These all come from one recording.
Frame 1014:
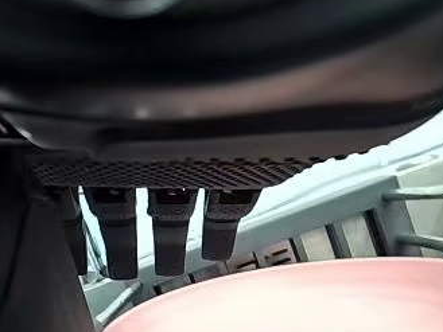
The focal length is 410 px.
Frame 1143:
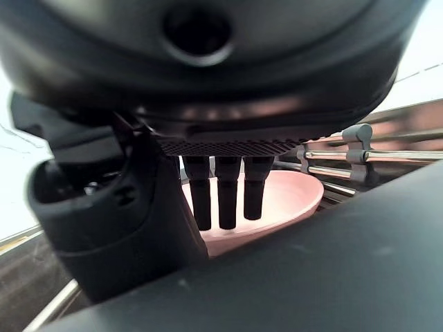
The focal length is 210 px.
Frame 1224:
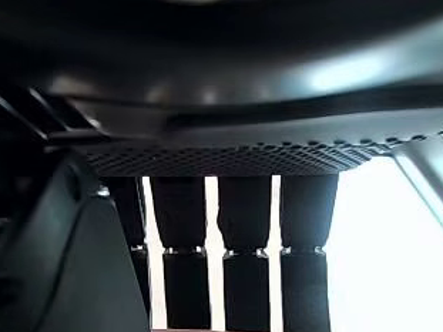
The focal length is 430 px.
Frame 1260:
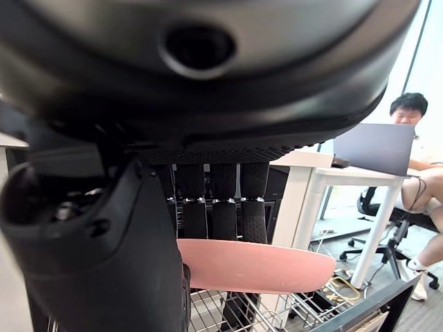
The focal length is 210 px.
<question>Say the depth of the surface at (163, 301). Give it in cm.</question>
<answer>6.4 cm</answer>
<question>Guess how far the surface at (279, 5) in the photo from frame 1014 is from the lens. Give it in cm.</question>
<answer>5.0 cm</answer>
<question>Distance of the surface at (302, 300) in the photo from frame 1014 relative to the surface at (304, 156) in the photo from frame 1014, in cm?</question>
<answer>18.3 cm</answer>
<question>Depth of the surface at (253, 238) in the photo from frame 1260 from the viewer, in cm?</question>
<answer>12.8 cm</answer>
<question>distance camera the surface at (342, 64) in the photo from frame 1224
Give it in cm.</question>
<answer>5.7 cm</answer>
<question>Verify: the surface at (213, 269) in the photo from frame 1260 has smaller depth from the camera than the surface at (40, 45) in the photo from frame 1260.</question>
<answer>no</answer>
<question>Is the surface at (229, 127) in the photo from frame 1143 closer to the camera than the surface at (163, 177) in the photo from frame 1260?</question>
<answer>yes</answer>
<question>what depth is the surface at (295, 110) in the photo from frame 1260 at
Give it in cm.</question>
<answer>6.1 cm</answer>
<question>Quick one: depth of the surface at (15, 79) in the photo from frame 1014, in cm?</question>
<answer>4.8 cm</answer>
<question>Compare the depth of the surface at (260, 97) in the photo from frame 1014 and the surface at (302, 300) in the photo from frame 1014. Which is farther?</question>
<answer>the surface at (302, 300) in the photo from frame 1014</answer>
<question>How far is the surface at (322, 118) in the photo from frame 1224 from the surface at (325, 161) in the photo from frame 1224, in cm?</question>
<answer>2.5 cm</answer>
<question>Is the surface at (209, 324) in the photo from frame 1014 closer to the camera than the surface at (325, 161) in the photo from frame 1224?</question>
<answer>no</answer>
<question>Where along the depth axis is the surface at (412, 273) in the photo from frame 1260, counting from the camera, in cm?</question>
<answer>120.9 cm</answer>
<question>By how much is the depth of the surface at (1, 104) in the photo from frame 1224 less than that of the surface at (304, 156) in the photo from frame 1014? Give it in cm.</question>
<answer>2.2 cm</answer>
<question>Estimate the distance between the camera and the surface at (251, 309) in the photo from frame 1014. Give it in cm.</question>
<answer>23.6 cm</answer>
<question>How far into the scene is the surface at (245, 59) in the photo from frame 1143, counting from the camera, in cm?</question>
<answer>4.6 cm</answer>
